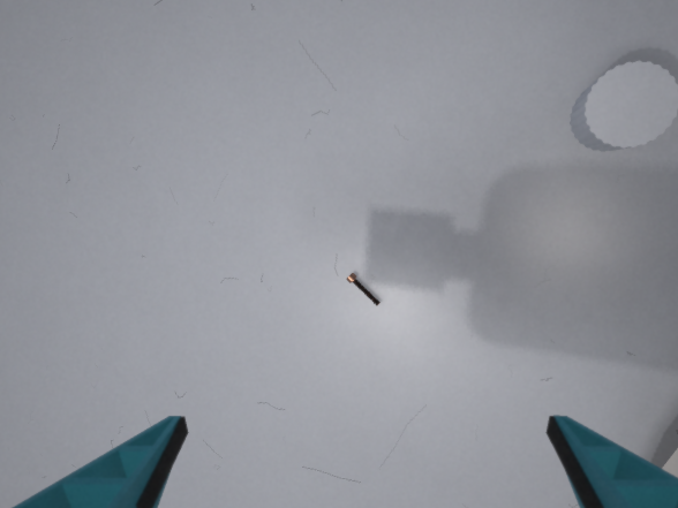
**Does point (662, 195) appear closer to the camera than the bolt at pixel (362, 288) in this picture?**
Yes.

**Is it the case that point (243, 6) is closer to the camera than the cap at pixel (625, 107)?**
No.

**camera to point (407, 294) longer than camera to point (533, 98)?**
Yes.

